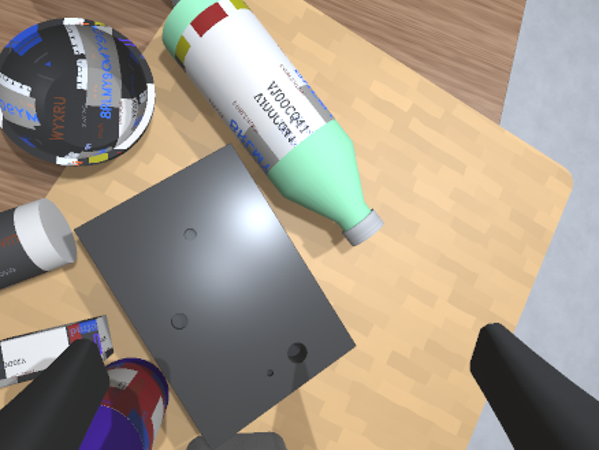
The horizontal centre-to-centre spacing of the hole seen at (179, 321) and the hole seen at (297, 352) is 0.084 metres.
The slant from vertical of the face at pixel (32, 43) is 15°.
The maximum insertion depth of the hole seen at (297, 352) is 0.021 metres.
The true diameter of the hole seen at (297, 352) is 0.014 metres.
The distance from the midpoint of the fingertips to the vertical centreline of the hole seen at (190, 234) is 0.057 metres.
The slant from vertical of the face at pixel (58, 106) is 90°.
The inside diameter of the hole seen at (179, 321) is 0.011 metres.
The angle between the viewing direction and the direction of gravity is 13°.
